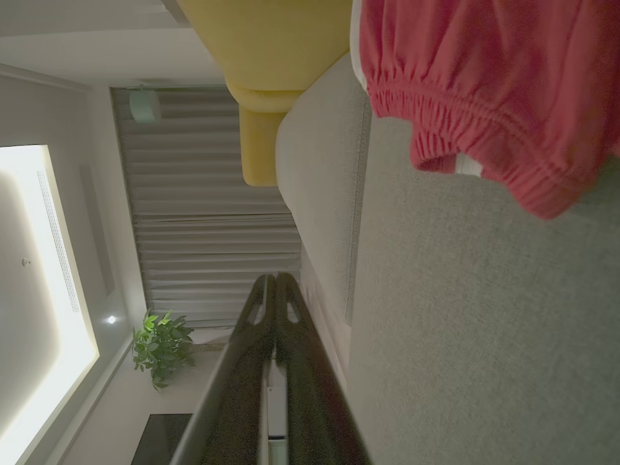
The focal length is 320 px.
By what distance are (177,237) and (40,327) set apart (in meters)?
1.78

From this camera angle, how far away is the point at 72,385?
233.7 cm

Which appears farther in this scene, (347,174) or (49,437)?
(49,437)

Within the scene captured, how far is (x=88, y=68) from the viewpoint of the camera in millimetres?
2273

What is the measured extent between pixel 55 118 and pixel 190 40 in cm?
183.6

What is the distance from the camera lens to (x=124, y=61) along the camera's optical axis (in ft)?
6.97

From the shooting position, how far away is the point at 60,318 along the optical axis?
2.28 m

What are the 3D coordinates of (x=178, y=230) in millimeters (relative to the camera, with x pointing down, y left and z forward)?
(-23, 1559, 3643)

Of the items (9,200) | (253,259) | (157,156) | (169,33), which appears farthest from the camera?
(253,259)

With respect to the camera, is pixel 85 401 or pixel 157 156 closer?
pixel 85 401

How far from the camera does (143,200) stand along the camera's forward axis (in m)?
3.52

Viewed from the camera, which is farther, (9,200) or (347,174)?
(9,200)

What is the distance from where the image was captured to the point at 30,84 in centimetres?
233.8

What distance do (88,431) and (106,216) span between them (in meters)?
2.18

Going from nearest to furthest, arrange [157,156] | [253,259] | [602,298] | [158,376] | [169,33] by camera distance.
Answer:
[602,298]
[169,33]
[158,376]
[157,156]
[253,259]

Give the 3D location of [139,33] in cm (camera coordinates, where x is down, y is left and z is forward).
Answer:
(-101.6, 86.8, 158.8)

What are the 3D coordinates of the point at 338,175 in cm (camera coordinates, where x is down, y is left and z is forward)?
(-10.6, -5.1, 62.3)

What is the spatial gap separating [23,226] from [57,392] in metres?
1.33

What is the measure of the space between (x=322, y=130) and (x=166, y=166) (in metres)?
3.24

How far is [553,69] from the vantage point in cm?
10.7

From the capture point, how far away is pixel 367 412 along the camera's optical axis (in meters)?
0.34

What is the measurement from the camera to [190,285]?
382.5 cm

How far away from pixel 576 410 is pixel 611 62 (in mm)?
124
